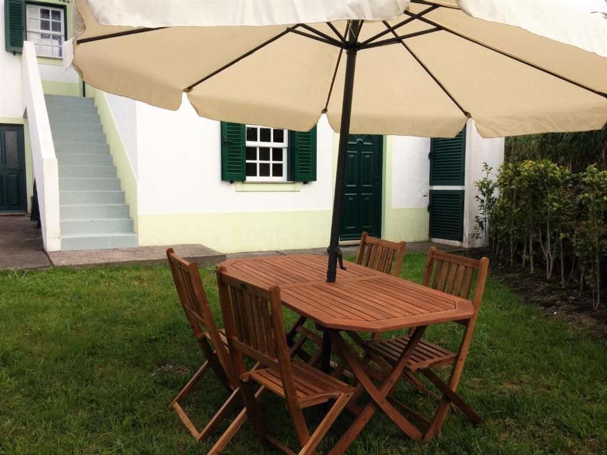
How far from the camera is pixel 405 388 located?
349 cm

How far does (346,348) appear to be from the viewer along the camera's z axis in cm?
262

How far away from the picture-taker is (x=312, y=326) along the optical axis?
4.51 meters

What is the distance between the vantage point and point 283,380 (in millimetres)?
2217

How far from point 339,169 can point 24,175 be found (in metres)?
10.8

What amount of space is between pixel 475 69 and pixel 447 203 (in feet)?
18.7

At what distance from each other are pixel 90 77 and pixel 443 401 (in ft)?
9.08

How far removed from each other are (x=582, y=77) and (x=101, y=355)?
12.1 feet

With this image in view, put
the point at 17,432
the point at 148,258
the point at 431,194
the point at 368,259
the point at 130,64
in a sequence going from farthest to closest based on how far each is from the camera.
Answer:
the point at 431,194 > the point at 148,258 > the point at 368,259 > the point at 130,64 > the point at 17,432

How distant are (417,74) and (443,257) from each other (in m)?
1.44

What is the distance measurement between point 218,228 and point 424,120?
4555mm

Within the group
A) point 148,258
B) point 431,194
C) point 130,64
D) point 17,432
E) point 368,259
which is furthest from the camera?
point 431,194

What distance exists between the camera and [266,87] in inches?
161

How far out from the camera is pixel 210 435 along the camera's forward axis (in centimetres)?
279

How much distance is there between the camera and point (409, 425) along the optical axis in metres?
2.72

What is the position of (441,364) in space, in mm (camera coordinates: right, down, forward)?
(746, 742, 2926)

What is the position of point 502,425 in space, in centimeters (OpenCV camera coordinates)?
(112, 112, 305)

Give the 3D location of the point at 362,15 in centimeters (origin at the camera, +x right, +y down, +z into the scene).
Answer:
(20, -73, 185)

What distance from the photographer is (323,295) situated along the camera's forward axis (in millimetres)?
2867

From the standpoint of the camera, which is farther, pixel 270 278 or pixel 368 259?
pixel 368 259

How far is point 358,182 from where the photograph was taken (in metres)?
9.09

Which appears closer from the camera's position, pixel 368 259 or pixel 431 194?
pixel 368 259

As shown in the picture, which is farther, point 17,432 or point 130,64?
point 130,64
